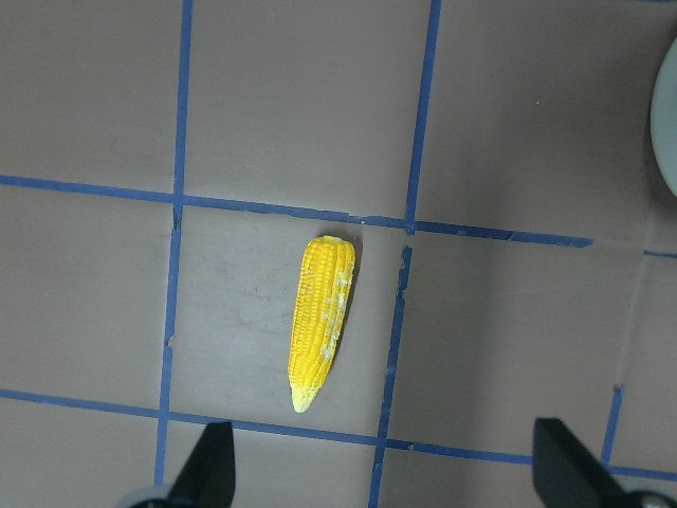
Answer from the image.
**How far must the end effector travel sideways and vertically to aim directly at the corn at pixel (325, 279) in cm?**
2.8 centimetres left / 0.2 centimetres up

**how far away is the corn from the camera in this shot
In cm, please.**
roughly 46.4 centimetres

